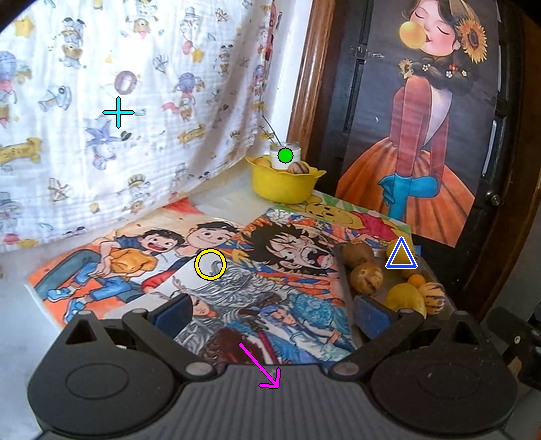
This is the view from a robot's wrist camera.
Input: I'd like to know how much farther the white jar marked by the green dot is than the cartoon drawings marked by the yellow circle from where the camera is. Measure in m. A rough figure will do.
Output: 0.26 m
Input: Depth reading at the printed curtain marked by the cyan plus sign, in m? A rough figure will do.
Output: 0.26 m
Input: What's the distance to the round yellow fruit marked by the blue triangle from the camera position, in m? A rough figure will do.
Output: 0.42 m
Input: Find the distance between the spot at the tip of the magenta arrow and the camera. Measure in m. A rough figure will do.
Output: 0.05 m
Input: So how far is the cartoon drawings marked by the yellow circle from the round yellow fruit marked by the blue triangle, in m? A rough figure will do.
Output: 0.34 m
